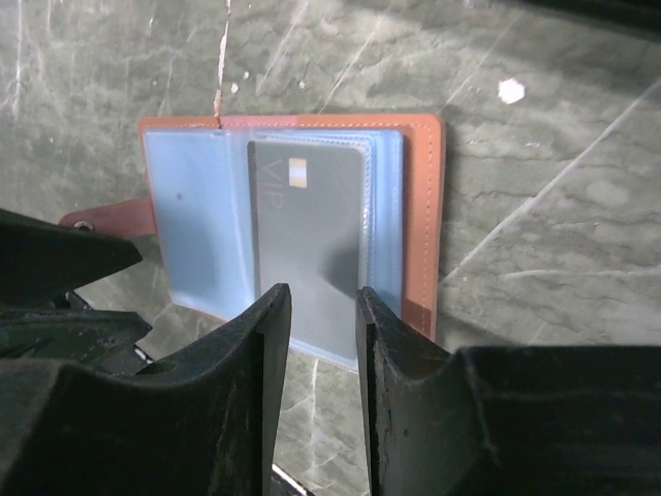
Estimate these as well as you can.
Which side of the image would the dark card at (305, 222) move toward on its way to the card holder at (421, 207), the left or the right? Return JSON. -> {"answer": "right"}
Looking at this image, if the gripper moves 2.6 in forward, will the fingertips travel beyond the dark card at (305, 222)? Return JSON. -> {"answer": true}
